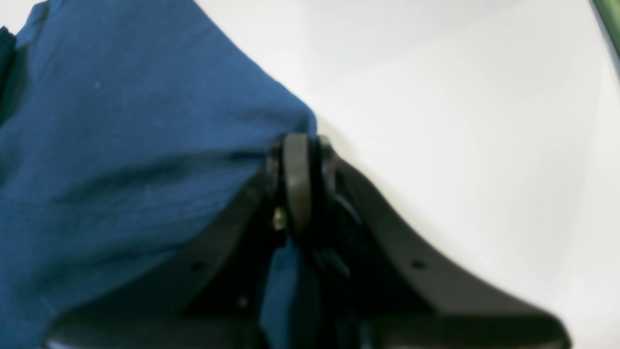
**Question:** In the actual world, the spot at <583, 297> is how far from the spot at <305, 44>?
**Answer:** 15.6 centimetres.

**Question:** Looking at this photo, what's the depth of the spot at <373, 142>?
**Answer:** 11.5 centimetres.

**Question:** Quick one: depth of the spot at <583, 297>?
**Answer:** 10.0 centimetres.

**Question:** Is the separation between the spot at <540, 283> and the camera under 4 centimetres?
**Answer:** No.

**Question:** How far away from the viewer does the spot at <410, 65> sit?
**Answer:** 12.4 centimetres.

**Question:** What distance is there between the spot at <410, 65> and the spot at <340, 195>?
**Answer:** 7.7 centimetres.

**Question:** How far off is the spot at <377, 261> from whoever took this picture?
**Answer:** 6.6 centimetres.

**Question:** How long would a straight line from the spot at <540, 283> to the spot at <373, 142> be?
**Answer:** 8.4 centimetres.

